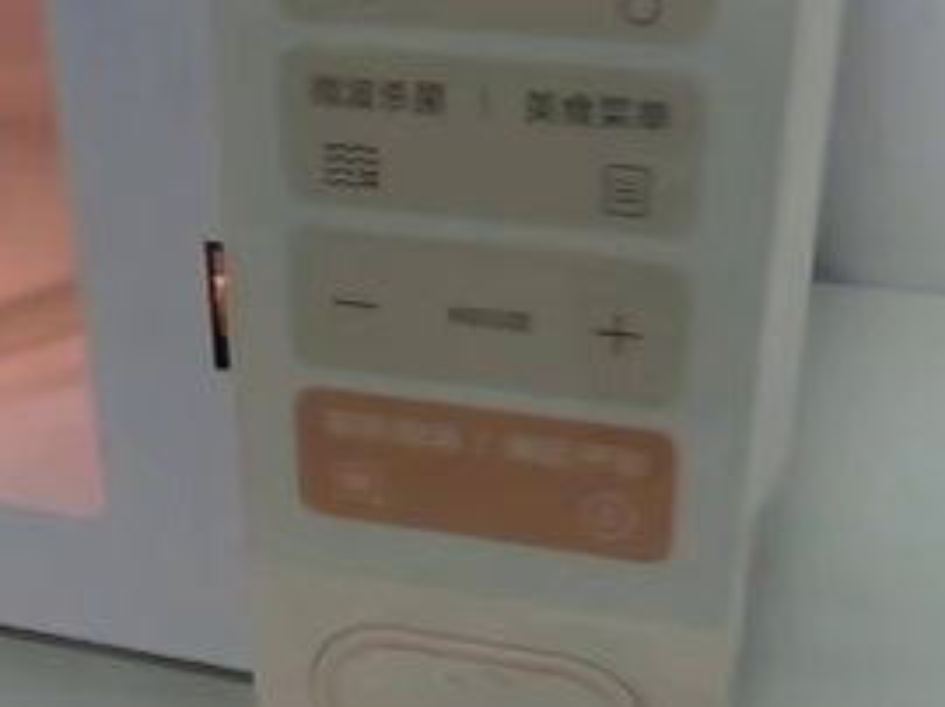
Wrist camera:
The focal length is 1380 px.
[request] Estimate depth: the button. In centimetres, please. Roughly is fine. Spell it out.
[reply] twenty-three centimetres
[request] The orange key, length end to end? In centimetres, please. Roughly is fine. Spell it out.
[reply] six centimetres
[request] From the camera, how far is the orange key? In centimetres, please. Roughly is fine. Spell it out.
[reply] twenty-one centimetres
